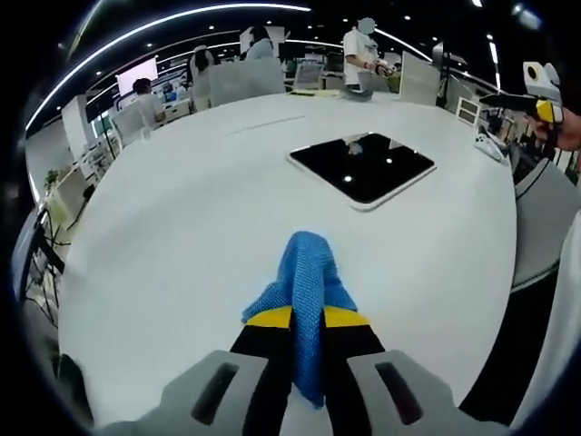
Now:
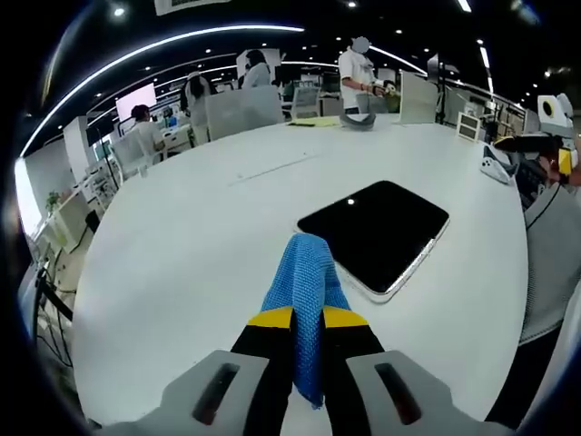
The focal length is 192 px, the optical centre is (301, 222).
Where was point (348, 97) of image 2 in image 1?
[350, 74]
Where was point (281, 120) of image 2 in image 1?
[283, 91]
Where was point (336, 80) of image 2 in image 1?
[340, 61]
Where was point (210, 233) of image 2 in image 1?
[209, 167]
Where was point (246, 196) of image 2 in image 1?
[245, 141]
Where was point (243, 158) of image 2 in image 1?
[244, 117]
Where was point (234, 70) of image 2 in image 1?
[237, 47]
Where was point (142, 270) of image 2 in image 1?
[141, 202]
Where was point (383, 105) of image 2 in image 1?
[385, 85]
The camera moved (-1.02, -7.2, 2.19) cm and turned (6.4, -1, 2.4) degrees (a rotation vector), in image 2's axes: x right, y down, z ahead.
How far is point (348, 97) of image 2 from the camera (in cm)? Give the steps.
In image 1: (350, 74)
Lens distortion: too large to triangulate
Depth by eye ≈ 139.7 cm
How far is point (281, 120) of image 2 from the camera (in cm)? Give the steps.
In image 1: (283, 91)
Lens distortion: too large to triangulate
Depth by eye ≈ 106.8 cm
